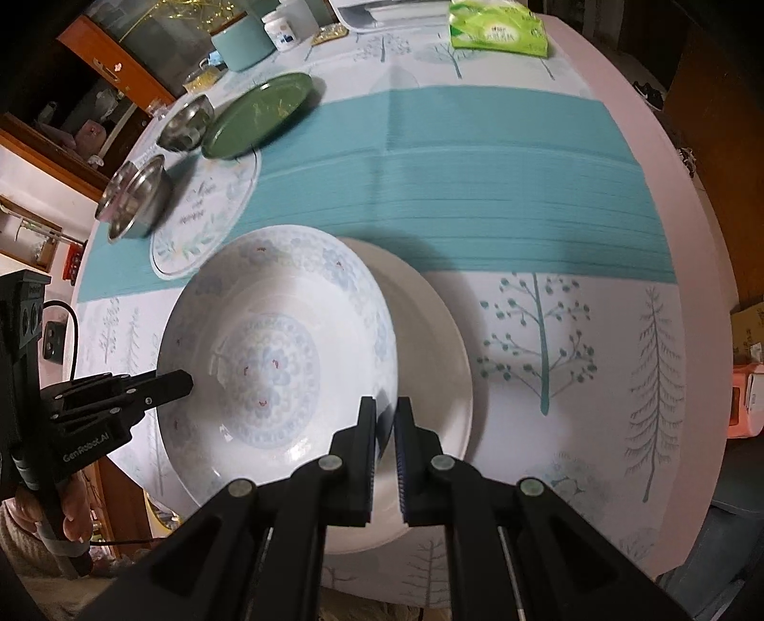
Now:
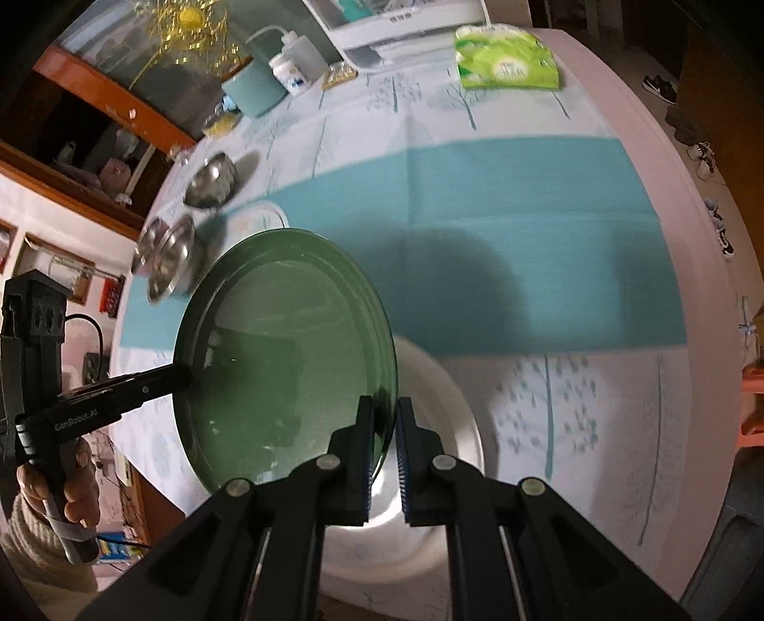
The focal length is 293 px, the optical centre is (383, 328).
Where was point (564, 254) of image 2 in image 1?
[548, 183]
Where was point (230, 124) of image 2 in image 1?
[213, 79]
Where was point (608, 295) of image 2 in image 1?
[595, 224]
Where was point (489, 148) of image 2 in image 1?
[473, 93]
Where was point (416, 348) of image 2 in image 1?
[390, 255]
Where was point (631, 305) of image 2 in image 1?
[618, 236]
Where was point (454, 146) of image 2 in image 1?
[439, 89]
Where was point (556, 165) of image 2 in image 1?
[539, 111]
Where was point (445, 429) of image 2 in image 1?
[423, 345]
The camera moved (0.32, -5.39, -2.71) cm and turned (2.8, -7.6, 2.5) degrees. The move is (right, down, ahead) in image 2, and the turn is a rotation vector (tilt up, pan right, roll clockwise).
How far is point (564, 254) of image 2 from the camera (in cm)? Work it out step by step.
Match in image 1: (548, 183)
Lens distortion: too large to triangulate
Depth ≈ 19.9 cm
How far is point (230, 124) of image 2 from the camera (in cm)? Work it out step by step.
Match in image 1: (213, 79)
Lens distortion: too large to triangulate
Depth ≈ 49.9 cm
